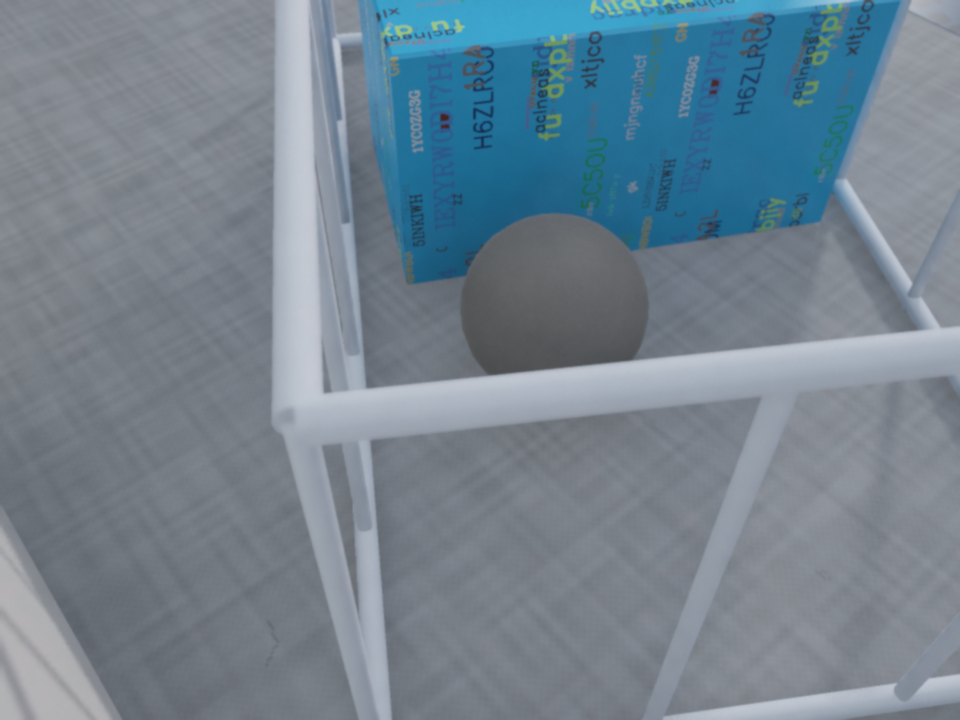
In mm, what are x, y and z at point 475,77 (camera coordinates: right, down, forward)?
(-1, -62, 204)

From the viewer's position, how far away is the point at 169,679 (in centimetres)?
17.7

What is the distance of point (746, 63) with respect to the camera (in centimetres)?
21.7

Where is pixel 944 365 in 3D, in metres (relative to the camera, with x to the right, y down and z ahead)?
(0.045, 0.001, 0.090)

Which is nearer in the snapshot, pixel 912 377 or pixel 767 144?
pixel 912 377

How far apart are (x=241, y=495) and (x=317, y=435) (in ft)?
0.42

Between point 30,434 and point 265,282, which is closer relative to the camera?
point 30,434

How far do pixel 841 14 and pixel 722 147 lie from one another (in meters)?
0.04

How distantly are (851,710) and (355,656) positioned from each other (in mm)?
99

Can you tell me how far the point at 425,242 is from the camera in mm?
237

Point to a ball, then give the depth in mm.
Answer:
[553, 298], 191 mm

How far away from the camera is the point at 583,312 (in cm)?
19.1

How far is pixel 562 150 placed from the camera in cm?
22.4

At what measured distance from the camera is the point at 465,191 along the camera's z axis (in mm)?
227

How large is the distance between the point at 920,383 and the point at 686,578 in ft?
0.27

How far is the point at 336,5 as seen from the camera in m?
0.34

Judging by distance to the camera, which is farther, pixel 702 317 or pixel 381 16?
pixel 702 317

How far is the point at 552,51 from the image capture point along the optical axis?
20.3 centimetres
